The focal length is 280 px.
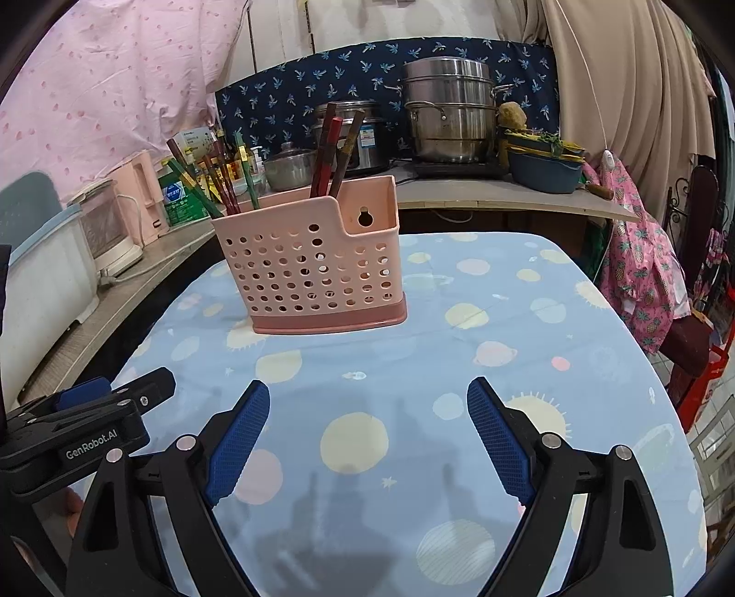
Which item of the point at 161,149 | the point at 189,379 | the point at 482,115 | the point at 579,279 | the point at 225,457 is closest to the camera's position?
the point at 225,457

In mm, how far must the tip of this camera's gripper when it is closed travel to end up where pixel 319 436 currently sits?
111

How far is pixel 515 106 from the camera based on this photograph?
0.656 metres

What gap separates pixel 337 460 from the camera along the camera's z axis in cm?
19.0

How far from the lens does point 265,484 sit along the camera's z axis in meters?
0.176

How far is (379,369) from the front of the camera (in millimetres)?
259

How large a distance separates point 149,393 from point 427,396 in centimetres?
20.4

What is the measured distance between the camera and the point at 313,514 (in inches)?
6.15

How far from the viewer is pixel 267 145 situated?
107.4cm

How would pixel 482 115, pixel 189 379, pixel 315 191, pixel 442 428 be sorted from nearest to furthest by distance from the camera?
pixel 442 428
pixel 315 191
pixel 189 379
pixel 482 115

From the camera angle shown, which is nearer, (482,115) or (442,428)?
(442,428)

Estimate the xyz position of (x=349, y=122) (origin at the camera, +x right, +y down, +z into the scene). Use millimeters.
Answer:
(-62, -572, 739)

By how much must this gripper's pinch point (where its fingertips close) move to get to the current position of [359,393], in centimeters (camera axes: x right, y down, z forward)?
(-1.0, 3.7, 11.1)

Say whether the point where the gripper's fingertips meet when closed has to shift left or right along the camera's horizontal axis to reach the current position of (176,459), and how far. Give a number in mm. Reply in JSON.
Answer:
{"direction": "left", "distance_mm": 57}

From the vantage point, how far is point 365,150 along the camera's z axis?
793 mm

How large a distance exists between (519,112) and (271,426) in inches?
40.43

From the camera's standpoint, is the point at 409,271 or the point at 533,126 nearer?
the point at 409,271

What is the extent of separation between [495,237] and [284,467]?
18.34 inches

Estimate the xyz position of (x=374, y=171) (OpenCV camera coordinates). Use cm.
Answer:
(1.7, -44.6, 85.7)

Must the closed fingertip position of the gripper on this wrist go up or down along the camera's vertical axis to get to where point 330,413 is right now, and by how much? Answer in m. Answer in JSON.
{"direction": "down", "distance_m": 0.052}

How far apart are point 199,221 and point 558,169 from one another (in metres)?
0.934

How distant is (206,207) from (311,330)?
17.4 centimetres

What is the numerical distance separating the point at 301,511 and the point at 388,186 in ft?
0.979

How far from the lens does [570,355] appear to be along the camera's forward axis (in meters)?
0.227

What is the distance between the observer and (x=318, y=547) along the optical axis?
0.135 m

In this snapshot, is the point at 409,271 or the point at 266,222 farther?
the point at 409,271

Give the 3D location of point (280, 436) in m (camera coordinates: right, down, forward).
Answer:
(-0.074, 0.106, 0.212)
